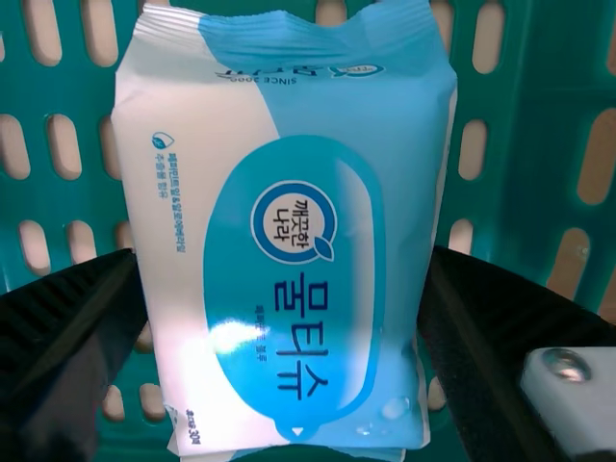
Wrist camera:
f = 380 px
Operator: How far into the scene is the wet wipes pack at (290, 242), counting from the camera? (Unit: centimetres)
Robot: 8.6 cm
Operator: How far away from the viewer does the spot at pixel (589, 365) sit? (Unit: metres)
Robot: 0.062 m
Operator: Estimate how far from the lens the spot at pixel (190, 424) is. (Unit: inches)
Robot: 4.0 in
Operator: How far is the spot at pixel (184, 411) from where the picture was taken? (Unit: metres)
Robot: 0.100 m
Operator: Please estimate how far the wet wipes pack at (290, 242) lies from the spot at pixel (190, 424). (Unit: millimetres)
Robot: 60 mm
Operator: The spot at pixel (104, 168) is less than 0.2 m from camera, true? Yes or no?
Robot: yes
